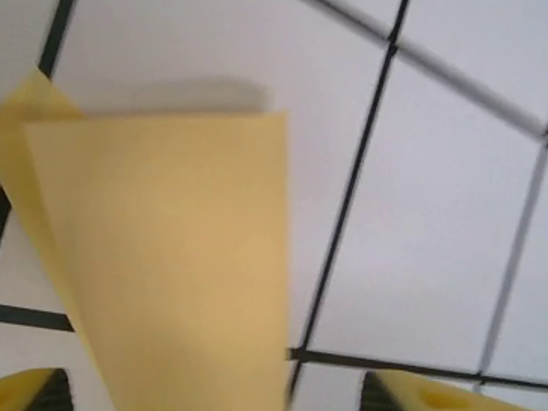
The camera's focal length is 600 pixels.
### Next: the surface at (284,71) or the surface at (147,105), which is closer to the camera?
The surface at (147,105) is closer.

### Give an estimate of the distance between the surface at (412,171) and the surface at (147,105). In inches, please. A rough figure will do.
The distance is about 4 in.

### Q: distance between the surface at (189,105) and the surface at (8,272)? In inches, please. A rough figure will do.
It comes to 2 in.

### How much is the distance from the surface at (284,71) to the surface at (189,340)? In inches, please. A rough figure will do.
roughly 3 in

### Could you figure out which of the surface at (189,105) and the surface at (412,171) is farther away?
The surface at (412,171) is farther.

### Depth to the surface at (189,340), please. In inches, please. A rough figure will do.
About 6 in.

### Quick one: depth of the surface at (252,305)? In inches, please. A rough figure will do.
The surface at (252,305) sits about 7 in away.

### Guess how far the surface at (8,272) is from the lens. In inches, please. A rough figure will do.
The camera is 5 in from the surface at (8,272).

